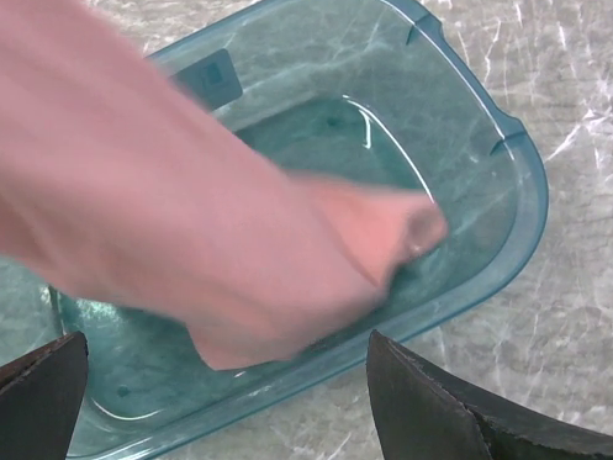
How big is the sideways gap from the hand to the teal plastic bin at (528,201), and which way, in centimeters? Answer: It's 15.9 centimeters right.
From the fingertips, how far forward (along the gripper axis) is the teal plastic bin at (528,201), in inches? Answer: 4.8 inches or so.
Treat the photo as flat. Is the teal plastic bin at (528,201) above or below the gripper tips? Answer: In the photo, the teal plastic bin at (528,201) is above the gripper tips.
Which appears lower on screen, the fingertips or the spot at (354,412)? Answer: The spot at (354,412) is lower in the picture.
